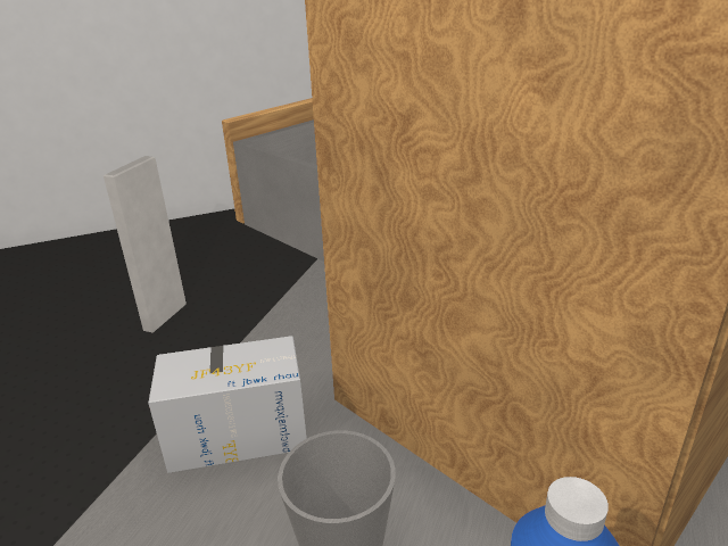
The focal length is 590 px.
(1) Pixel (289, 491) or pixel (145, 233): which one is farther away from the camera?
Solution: pixel (145, 233)
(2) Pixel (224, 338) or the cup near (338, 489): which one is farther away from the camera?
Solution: pixel (224, 338)
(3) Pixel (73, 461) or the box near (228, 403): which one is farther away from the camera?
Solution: pixel (73, 461)
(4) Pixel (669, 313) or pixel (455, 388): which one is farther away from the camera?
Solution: pixel (455, 388)
